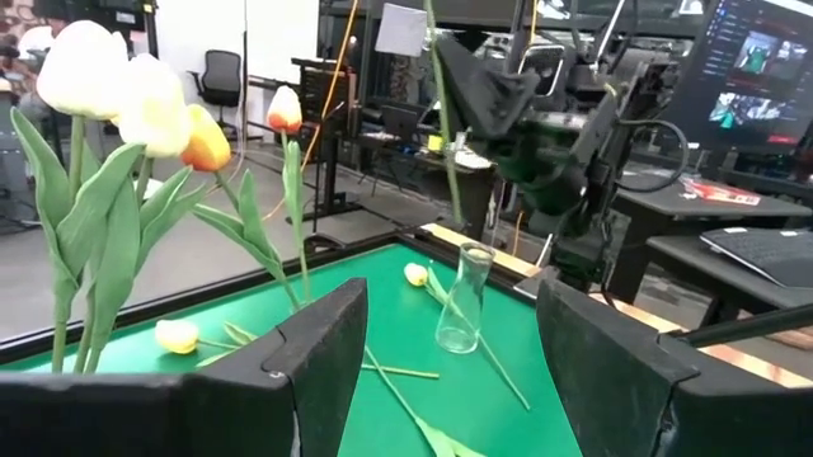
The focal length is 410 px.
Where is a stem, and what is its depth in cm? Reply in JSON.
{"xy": [147, 160], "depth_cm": 21.8}
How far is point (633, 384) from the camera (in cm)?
6.5
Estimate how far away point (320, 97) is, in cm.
241.8
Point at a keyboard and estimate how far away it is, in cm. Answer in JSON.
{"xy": [771, 251], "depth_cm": 86.7}
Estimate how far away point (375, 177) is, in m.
4.08
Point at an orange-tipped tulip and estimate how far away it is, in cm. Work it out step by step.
Pixel: (207, 154)
Edge pixels: (204, 170), (211, 116)
Span in pixels = sqrt((211 - 204)**2 + (170 - 116)**2) = 54 px
Actual span ~ 3.3 cm
Distance from the camera = focal length * actual span / span in pixels = 410 * 3.3 / 54 = 25.1 cm
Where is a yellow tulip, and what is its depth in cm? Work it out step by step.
Pixel: (175, 331)
Edge pixels: (155, 337), (197, 337)
Span in pixels = 197 - 155 = 42 px
Actual span ~ 4.5 cm
Distance from the camera = focal length * actual span / span in pixels = 410 * 4.5 / 42 = 43.9 cm
